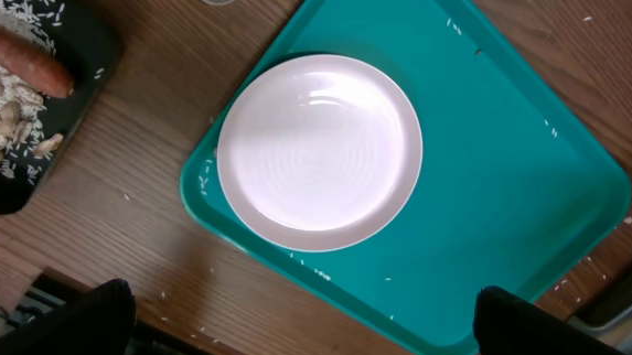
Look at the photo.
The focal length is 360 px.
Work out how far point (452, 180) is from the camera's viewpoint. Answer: 373 mm.
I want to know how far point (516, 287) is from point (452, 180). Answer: 176 mm.
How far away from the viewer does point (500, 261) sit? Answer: 420 mm.
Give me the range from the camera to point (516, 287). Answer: 437 mm.
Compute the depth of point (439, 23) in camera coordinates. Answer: 315 mm.
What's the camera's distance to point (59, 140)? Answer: 295 mm.
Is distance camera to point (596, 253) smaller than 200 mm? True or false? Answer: False.
